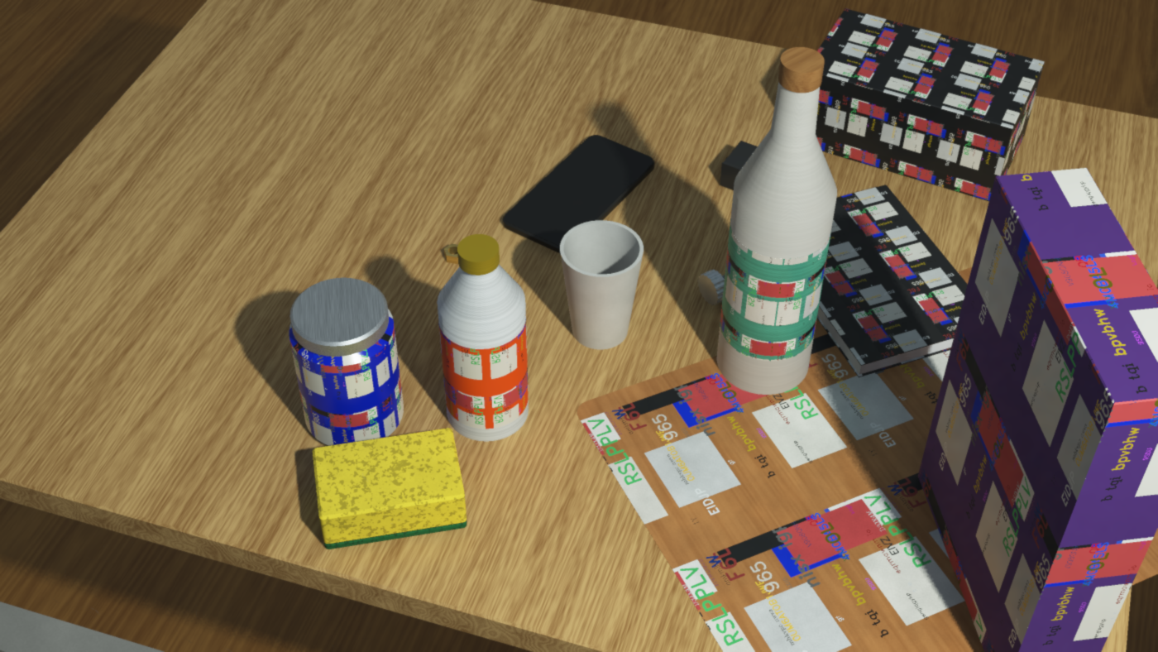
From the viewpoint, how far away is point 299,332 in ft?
3.630

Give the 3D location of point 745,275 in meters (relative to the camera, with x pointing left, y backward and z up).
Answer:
(-0.126, -1.146, 0.038)

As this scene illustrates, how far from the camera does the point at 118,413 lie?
3.967 ft

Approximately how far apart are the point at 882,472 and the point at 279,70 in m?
0.748

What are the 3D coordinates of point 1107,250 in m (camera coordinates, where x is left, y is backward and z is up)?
(-0.316, -0.904, 0.045)

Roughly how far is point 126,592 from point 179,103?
82.8cm

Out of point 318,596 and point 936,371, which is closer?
point 936,371

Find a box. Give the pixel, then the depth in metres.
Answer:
[923, 103], 1.357 metres

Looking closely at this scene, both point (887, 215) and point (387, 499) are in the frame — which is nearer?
point (387, 499)

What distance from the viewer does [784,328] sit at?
117.1 centimetres

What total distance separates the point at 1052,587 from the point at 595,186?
1.991 ft

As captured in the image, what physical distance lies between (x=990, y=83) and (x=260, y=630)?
1189mm

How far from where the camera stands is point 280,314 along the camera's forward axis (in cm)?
128.8

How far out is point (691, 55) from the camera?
61.16 inches

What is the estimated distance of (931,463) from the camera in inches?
44.50

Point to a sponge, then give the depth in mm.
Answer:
[389, 488], 1108 mm

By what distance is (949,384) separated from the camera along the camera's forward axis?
1074 millimetres

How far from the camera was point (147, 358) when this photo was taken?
1.251m
